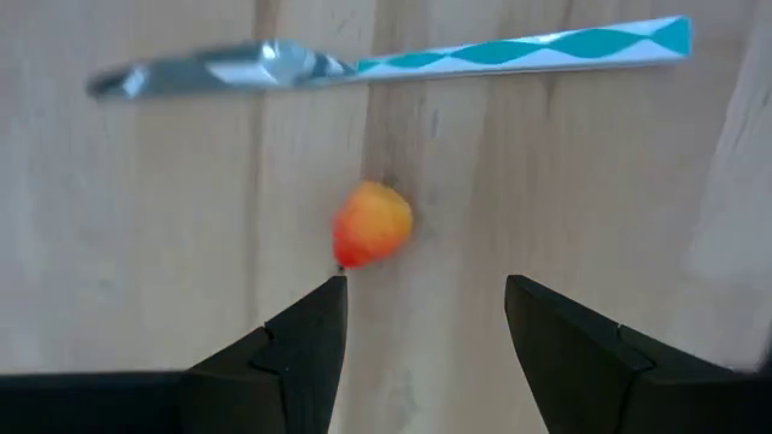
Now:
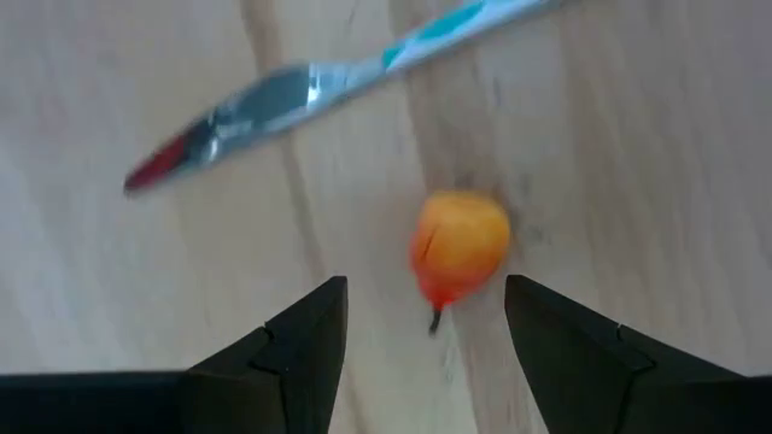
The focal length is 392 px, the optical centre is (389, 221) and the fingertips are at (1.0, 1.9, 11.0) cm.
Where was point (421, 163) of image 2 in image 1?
[362, 155]
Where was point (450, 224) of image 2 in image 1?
[370, 209]
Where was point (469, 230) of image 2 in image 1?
[383, 217]
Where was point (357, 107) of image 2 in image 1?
[325, 96]
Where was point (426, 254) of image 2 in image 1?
[345, 227]
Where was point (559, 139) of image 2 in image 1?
[466, 167]
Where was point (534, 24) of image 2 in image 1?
[473, 79]
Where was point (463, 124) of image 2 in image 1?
[402, 136]
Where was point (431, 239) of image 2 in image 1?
[352, 216]
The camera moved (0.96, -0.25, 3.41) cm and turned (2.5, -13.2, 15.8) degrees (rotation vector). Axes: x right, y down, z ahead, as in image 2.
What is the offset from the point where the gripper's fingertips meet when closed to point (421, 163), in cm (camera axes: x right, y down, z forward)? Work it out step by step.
In image 1: (362, 155)
Lens distortion: small
Corrected for the turn = (362, 155) rotated by (-2.5, 13.2, -15.8) degrees = (437, 169)
Shift in x = 437 − 421 = 16 px
Pixels from centre = 437 − 389 = 48 px
Depth = (focal length × move right − pixels from centre × move ahead) / shift = (392 × 0.96 − 48 × 3.41) / 16 = (376.32 − 163.68) / 16 = 212.64 / 16 = 13.3 cm
Right of the camera = (x − centre x) × depth / focal length = (421 − 389) × 13.3 / 392 = 1.1 cm
Down from the camera = (y − centre y) × depth / focal length = (163 − 221) × 13.3 / 392 = -2.0 cm
From the fingertips = (right, down, depth) − fingertips = (1.1, -2.0, 13.3) − (1.0, 1.9, 11.0) = (0.1, -3.9, 2.3) cm
If I closed now, would that point be between the fingertips? no
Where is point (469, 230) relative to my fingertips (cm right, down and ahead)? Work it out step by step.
In image 1: (383, 217)
Lens distortion: small
Corrected for the turn = (383, 217) rotated by (-2.5, 13.2, -15.8) degrees = (475, 223)
Shift in y = 223 − 230 = -7 px, too small to triangulate
Depth ≈ 10.6 cm
Right of the camera = (x − centre x) × depth / focal length = (469 − 389) × 10.6 / 392 = 2.2 cm
Down from the camera = (y − centre y) × depth / focal length = (230 − 221) × 10.6 / 392 = 0.2 cm
From the fingertips = (right, down, depth) − fingertips = (2.2, 0.2, 10.6) − (1.0, 1.9, 11.0) = (1.2, -1.7, -0.4) cm
If I closed now, would that point be between the fingertips? maybe
